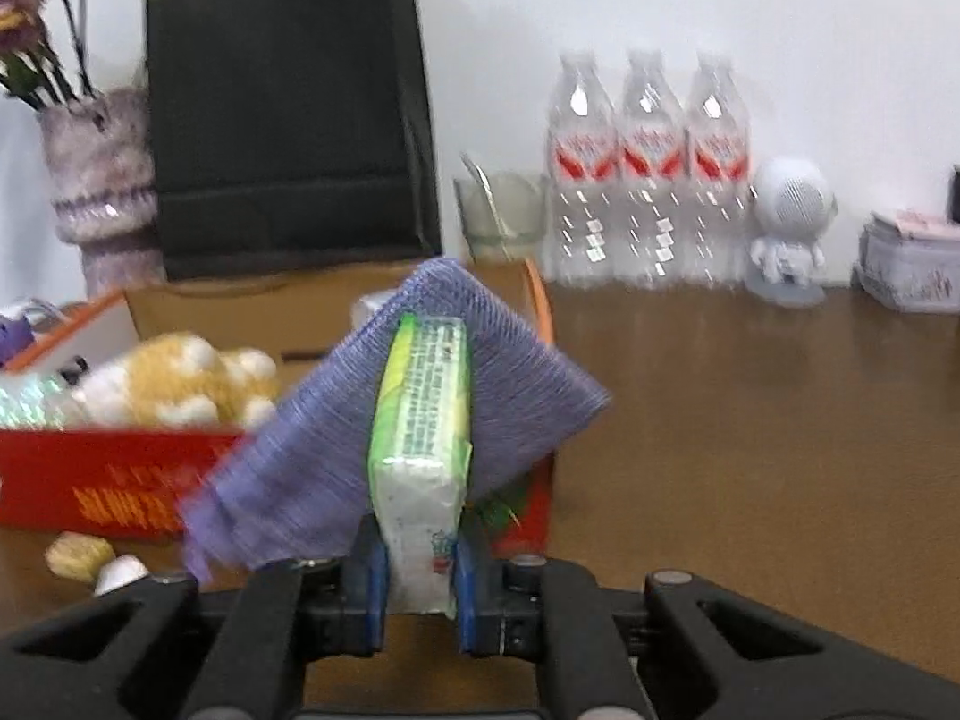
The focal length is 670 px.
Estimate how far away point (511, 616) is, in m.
0.09
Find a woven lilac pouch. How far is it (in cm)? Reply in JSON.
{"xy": [506, 392], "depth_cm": 17.2}
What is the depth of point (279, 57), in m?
0.51
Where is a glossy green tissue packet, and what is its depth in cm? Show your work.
Location: (424, 435)
Opposite edges: (367, 458), (470, 469)
Apparent span = √((470 - 367)² + (469 - 458)²) = 104 px
Actual span ≈ 1.9 cm
Depth = focal length × actual span / apparent span = 670 × 1.9 / 104 = 12.2 cm
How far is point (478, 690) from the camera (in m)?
0.23
